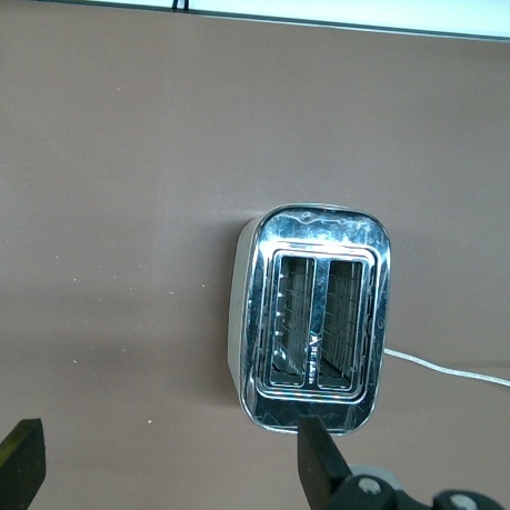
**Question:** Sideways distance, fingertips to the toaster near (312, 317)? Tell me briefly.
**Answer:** Maybe 136 mm right.

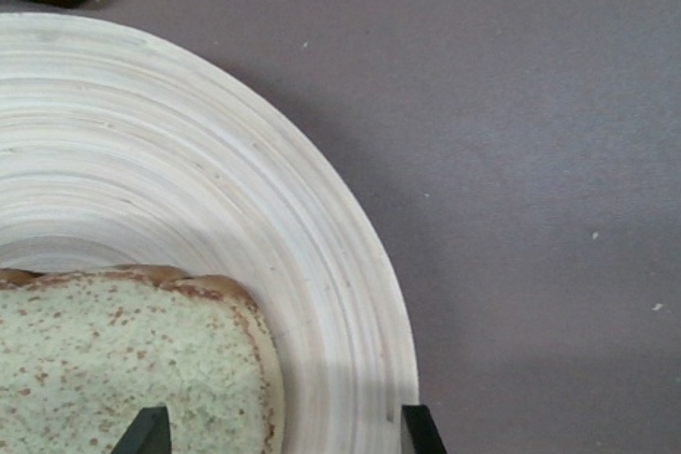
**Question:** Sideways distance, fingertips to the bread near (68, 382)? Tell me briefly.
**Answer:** Maybe 90 mm left.

